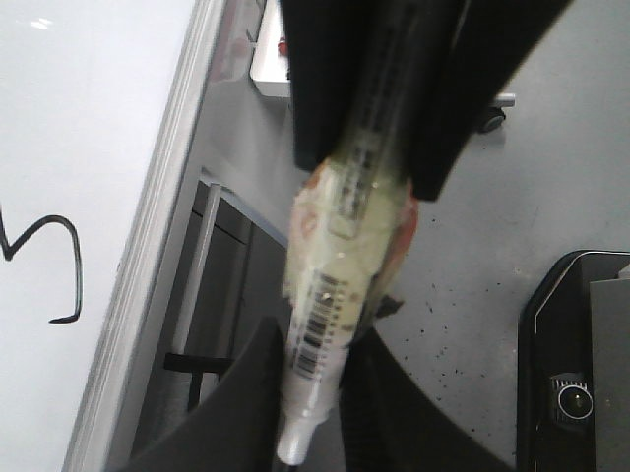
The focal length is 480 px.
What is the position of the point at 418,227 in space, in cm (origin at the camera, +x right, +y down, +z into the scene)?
(23.2, 2.5, 108.9)

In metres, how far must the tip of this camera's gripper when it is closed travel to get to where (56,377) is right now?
0.173

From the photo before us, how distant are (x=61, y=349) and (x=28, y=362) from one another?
0.57 inches

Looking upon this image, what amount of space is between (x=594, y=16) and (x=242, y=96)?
1.074m

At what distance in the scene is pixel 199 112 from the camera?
0.291 metres

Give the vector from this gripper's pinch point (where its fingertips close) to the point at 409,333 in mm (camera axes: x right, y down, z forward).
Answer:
(197, 212, 898)

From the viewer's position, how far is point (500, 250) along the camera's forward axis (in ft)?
3.358

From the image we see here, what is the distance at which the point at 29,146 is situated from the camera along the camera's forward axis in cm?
23.3

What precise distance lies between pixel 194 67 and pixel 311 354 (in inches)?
9.44

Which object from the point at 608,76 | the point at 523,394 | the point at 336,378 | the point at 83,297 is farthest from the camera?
the point at 608,76

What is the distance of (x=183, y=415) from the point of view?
36.2cm

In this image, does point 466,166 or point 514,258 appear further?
point 466,166

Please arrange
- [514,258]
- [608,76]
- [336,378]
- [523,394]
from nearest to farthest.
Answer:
[336,378], [523,394], [514,258], [608,76]

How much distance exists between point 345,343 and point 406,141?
0.042 metres

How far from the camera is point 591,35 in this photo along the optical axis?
1.132m

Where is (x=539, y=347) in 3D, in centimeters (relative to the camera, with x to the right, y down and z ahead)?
(38.4, 22.5, 83.9)

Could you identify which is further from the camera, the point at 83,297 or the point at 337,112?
the point at 83,297

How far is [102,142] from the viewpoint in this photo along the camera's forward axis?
0.841ft

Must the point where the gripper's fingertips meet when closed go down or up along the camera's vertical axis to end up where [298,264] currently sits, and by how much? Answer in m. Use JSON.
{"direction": "up", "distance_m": 0.023}

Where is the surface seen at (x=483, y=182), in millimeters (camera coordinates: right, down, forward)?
(374, -76, 1085)

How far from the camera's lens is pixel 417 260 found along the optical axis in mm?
1064

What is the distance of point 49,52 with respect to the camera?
0.243 meters

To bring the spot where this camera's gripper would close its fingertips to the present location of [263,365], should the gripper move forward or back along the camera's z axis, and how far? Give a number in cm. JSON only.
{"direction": "back", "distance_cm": 2.8}

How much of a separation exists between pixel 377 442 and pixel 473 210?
41.52 inches

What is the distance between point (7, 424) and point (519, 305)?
3.076 feet

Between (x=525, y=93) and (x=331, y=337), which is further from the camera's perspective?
(x=525, y=93)

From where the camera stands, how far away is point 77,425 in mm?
235
